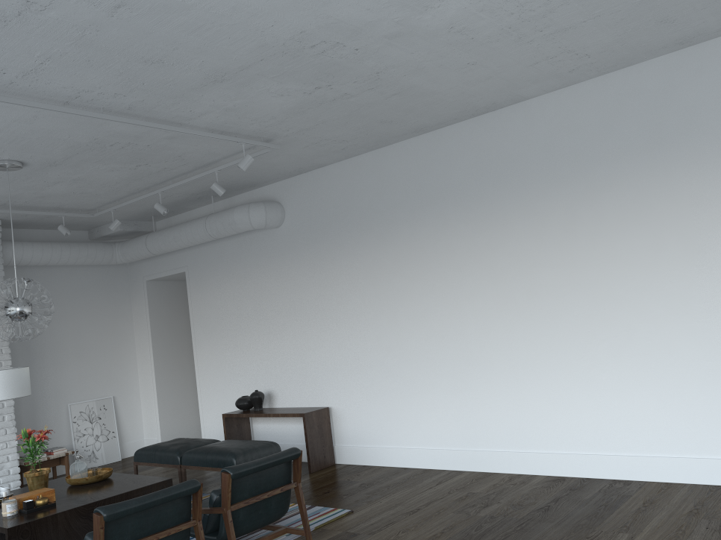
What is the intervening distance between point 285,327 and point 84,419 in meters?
3.33

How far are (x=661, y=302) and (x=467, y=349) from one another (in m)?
1.77

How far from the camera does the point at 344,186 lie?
7063mm

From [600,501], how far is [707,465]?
85cm

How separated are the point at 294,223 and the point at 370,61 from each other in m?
3.32

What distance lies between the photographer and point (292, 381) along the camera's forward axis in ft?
25.0

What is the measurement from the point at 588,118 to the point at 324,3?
2756mm

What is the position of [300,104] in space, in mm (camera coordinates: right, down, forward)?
(-468, -1286, 5145)

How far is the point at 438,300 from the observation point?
6.34 metres

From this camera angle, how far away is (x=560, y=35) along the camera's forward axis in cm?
440

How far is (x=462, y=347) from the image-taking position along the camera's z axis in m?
6.18

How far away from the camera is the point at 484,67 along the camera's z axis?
4827 mm

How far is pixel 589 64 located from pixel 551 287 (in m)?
1.82

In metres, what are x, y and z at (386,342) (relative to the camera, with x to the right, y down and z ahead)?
(0.27, 0.74, 6.74)

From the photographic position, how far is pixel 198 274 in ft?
28.5

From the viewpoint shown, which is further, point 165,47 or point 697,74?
point 697,74

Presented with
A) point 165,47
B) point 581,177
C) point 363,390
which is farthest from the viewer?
point 363,390

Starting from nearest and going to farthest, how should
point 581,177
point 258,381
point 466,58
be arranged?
1. point 466,58
2. point 581,177
3. point 258,381

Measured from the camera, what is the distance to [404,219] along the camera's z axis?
6.57 m

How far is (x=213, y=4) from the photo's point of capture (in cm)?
343

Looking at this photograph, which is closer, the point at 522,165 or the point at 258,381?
the point at 522,165

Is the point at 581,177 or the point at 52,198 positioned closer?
the point at 581,177

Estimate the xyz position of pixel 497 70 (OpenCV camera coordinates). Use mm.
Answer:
(1019, -1485, 4919)
